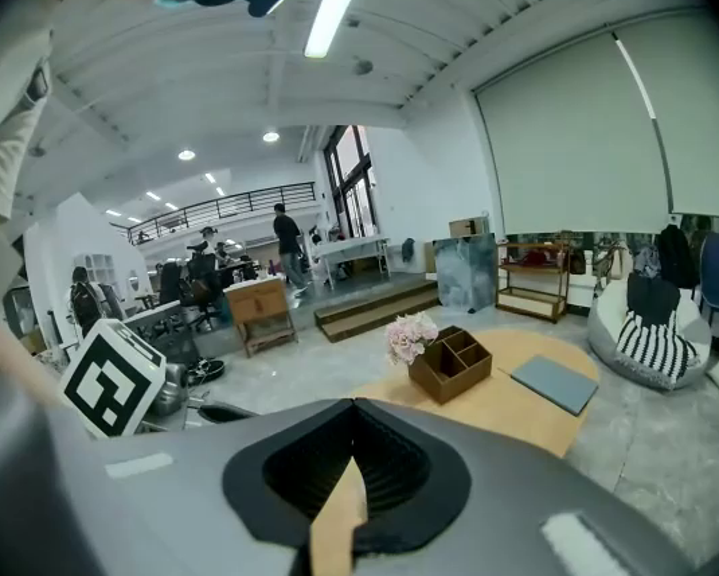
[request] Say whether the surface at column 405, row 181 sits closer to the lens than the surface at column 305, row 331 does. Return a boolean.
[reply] false
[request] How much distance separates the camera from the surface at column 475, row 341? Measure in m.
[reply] about 0.5 metres
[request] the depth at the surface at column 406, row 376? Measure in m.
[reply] about 0.6 metres
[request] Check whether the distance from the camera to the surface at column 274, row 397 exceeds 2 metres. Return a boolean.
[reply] false
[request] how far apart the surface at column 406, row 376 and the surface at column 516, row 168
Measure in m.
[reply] about 2.3 metres
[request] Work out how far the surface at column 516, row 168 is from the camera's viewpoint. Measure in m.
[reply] about 1.6 metres
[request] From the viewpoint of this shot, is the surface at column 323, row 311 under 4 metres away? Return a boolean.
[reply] true
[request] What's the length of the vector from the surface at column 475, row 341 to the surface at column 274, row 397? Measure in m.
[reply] about 1.3 metres
